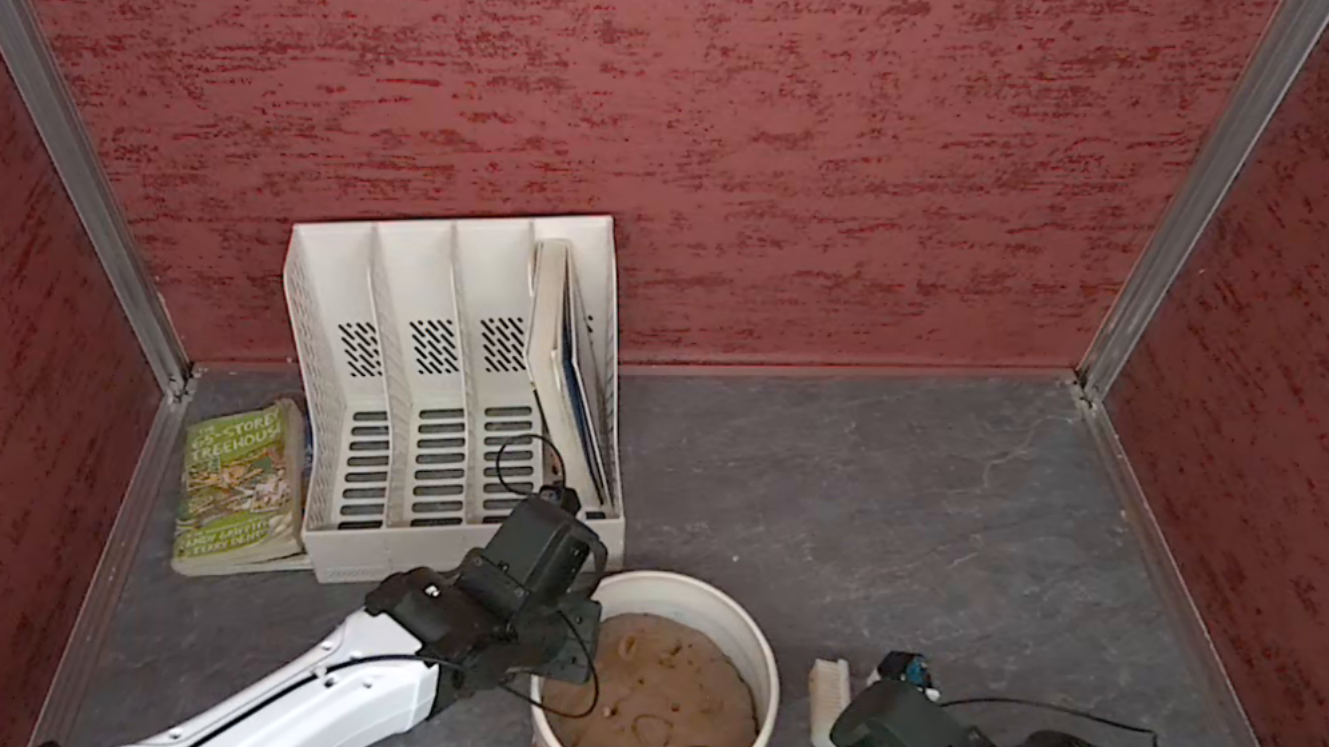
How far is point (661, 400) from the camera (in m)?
1.22
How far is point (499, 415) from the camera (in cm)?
118.2
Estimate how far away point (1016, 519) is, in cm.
110.0
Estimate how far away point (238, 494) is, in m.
1.06
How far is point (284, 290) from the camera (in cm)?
94.3
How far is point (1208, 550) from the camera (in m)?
1.07
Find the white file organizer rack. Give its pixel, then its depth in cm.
(466, 371), 113.9 cm
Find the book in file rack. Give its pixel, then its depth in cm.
(571, 382), 92.0 cm
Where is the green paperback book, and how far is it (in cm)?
(239, 506), 104.9 cm
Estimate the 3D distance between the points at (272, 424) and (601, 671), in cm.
51.4
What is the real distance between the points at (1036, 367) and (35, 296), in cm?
118.6
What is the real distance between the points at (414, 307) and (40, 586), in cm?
47.9
